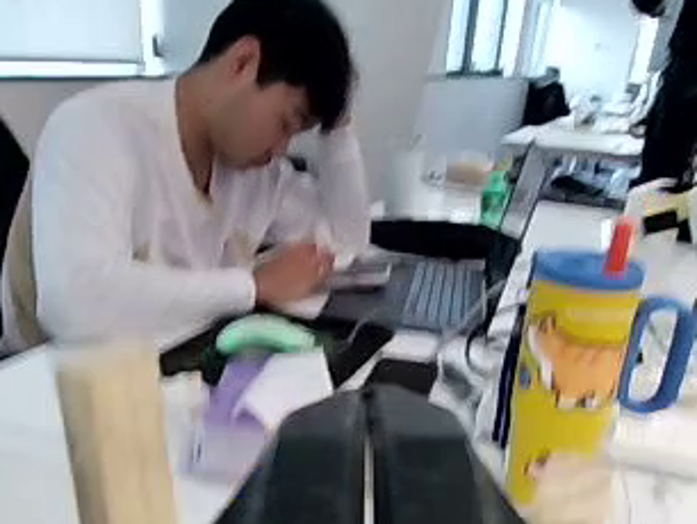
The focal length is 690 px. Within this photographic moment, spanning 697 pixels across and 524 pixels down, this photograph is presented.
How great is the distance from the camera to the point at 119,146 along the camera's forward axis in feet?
3.137

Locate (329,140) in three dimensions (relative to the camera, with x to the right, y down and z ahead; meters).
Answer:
(-0.033, -0.204, 1.247)

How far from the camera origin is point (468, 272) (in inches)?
47.33

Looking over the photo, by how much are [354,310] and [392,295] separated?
9.6 centimetres

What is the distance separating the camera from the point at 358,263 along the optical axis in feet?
3.996

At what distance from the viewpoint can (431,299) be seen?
41.75 inches

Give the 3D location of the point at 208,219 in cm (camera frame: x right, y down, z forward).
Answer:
(-21.9, -6.3, 111.0)

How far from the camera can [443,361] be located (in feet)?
2.776

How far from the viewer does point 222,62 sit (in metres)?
1.068

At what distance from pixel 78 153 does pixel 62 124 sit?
0.191 ft

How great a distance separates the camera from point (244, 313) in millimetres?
972

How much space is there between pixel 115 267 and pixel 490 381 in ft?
1.571

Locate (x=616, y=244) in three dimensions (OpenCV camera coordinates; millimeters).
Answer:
(199, -11, 524)

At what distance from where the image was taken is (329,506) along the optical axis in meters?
0.066

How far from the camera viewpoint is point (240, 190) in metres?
1.179

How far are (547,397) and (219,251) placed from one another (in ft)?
2.349
